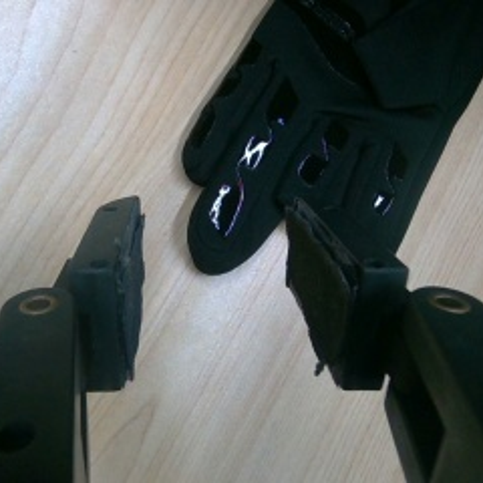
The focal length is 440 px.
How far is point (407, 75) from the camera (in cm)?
18.2
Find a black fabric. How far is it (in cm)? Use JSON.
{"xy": [337, 105], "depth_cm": 17.3}
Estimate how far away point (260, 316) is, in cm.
16.9
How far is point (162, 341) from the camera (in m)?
0.159
